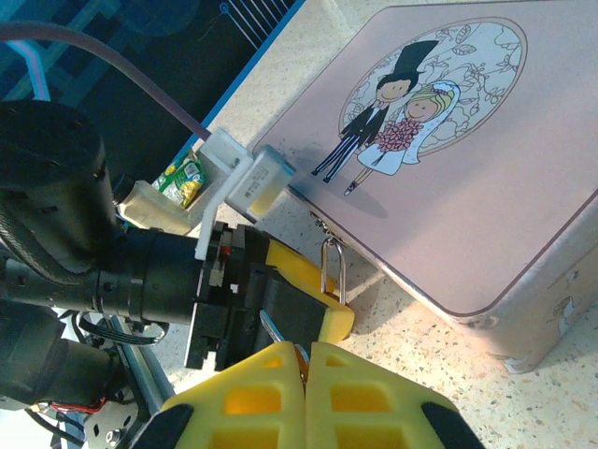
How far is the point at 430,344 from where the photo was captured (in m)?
0.229

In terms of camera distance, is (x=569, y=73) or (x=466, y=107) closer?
(x=569, y=73)

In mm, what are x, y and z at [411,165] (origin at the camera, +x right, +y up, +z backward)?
(61, 35, -201)

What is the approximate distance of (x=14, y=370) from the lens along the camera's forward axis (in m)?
0.317

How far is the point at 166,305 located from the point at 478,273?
166 mm

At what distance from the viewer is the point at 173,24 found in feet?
2.107

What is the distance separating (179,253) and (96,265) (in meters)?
0.045

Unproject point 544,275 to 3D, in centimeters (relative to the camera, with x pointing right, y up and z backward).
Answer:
(9.2, -1.8, -13.6)

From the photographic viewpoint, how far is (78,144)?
16.3cm

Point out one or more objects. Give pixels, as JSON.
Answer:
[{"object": "key", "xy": [273, 326]}]

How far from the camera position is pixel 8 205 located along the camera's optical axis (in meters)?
0.145

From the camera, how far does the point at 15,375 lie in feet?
1.038

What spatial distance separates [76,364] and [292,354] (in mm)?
379

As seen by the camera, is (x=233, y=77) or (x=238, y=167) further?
(x=233, y=77)

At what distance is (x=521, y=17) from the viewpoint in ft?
0.683

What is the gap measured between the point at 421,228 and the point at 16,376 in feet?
1.187

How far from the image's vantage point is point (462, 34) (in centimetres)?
23.2

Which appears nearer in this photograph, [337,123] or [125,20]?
[337,123]
